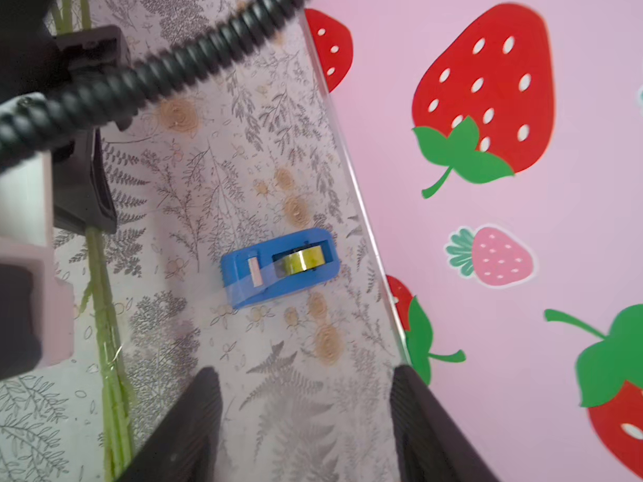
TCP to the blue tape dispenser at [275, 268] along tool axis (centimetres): 21.9
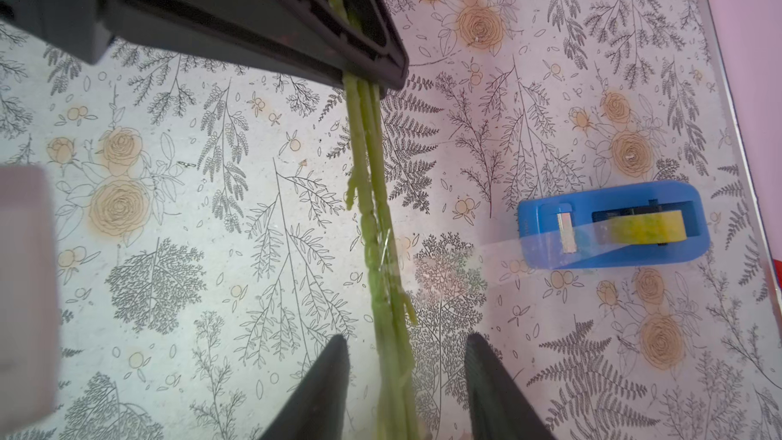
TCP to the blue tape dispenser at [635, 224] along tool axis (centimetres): 10.2
